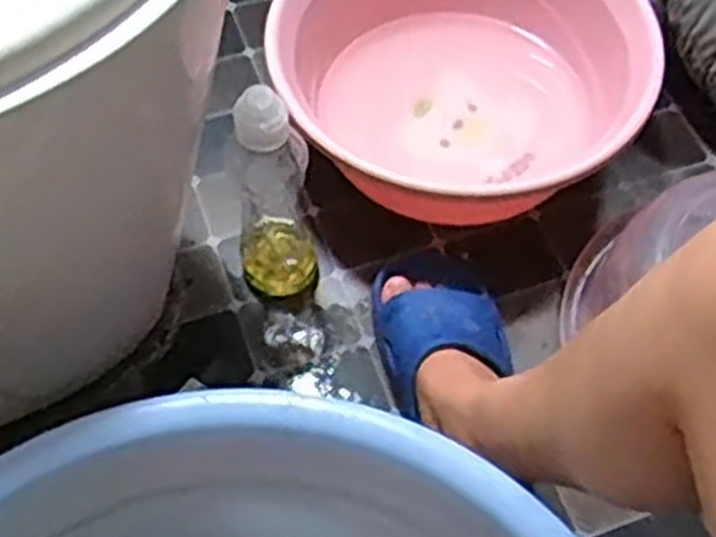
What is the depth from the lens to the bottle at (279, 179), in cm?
76.8
